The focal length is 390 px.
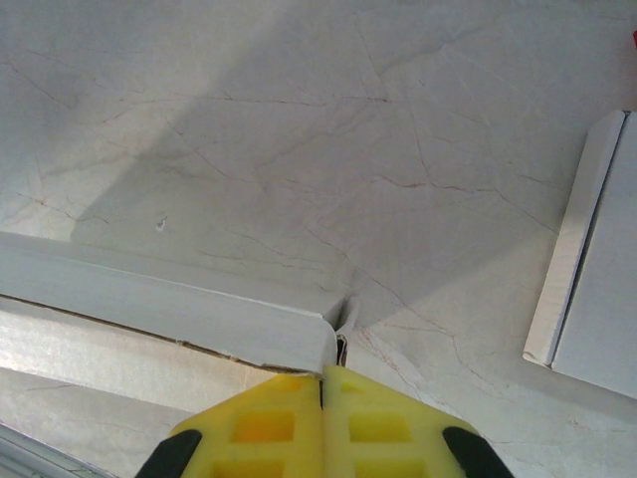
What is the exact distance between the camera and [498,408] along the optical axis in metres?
0.22

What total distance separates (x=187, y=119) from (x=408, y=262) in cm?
16.5

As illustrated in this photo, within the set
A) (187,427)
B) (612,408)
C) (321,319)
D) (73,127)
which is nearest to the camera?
(187,427)

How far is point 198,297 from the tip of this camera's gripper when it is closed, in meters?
0.04

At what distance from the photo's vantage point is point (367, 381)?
0.08m

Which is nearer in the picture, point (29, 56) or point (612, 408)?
point (612, 408)

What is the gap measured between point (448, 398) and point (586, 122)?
0.568 feet

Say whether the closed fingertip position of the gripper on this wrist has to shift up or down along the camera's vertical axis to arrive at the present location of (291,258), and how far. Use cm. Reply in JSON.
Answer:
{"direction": "up", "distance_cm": 2.4}

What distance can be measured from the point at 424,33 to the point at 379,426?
230 millimetres

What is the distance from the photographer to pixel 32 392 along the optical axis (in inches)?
10.25

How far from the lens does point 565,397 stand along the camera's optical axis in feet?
0.70

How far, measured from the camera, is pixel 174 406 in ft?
0.34

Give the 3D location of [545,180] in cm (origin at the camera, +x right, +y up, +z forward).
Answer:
(13.0, 3.3, 21.8)

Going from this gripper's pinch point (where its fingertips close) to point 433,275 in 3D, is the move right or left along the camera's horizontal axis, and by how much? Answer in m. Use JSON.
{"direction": "right", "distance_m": 0.067}

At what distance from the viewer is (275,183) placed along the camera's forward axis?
0.791 ft

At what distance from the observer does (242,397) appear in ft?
0.25

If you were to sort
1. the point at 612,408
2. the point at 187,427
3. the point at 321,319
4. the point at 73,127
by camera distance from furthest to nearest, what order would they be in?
the point at 73,127 → the point at 612,408 → the point at 321,319 → the point at 187,427

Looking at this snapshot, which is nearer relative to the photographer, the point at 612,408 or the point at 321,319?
the point at 321,319

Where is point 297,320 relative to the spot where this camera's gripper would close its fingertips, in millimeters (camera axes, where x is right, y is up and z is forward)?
(-6, 15, 8)

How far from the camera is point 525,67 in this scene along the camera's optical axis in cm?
22.2

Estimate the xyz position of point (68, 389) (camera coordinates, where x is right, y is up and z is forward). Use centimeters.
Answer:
(-16.3, -9.9, 25.7)

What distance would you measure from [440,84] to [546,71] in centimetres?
5.9

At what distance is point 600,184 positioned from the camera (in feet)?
0.61

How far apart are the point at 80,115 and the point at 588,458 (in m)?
0.37

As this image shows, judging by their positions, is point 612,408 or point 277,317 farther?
point 612,408

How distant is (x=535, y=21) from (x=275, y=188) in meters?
0.18

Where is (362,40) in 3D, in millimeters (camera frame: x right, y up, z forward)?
(30, 121, 236)
